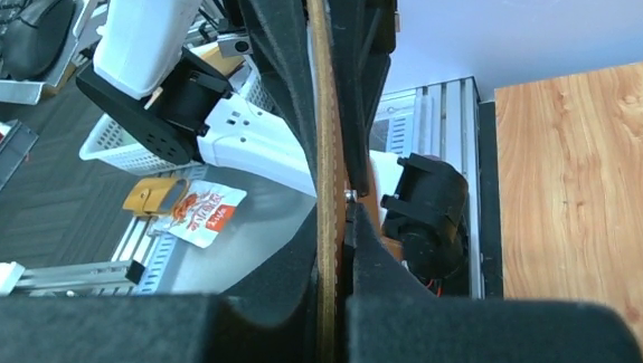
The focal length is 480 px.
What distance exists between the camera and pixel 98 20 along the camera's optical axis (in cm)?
48.7

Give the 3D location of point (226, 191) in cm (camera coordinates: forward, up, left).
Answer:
(77.7, -1.5, 14.8)

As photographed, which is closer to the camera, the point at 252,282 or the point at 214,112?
the point at 252,282

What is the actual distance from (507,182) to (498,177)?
22mm

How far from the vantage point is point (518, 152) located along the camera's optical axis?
59.0cm

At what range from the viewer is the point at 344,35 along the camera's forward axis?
0.148 metres

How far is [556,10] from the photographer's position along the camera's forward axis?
59.3 cm

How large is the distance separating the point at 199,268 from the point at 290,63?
605 mm

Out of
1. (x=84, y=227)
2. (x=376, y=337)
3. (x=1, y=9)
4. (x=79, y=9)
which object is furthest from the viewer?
(x=84, y=227)

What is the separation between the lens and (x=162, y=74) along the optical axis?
0.413 m

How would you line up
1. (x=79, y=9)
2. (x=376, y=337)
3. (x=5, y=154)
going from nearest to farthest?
(x=376, y=337) → (x=79, y=9) → (x=5, y=154)

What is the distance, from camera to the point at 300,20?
0.149 metres

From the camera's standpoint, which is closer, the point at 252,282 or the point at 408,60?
the point at 252,282

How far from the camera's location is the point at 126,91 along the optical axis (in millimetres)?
428

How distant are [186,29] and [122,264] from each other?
49.8cm

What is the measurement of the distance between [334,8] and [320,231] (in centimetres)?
7.8

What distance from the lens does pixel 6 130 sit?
127.95 inches

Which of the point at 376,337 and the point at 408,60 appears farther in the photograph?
the point at 408,60

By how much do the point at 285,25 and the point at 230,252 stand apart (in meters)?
0.584

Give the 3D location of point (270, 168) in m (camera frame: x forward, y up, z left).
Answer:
(0.463, 0.013, 0.048)

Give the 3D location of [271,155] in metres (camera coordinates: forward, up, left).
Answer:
(0.451, 0.024, 0.046)

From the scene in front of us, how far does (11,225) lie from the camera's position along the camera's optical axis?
280.2 cm

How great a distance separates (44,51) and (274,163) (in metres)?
0.242
